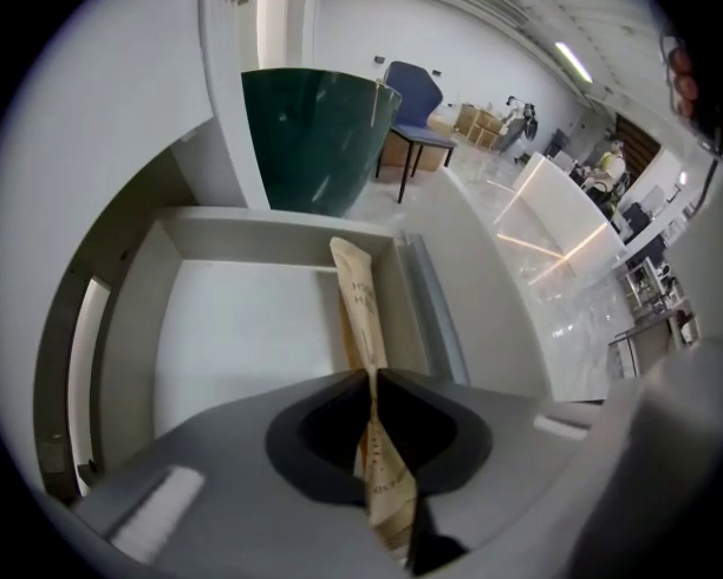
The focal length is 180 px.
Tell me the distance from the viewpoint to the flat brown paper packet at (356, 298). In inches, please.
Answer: About 4.9 in from the camera.
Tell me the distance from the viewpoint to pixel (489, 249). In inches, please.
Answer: About 3.5 in from the camera.
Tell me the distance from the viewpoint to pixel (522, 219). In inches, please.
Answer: About 53.4 in from the camera.
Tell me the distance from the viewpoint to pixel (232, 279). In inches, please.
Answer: About 5.7 in from the camera.
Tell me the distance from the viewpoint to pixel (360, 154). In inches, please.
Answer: About 15.0 in from the camera.
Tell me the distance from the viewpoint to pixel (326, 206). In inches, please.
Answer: About 21.2 in from the camera.
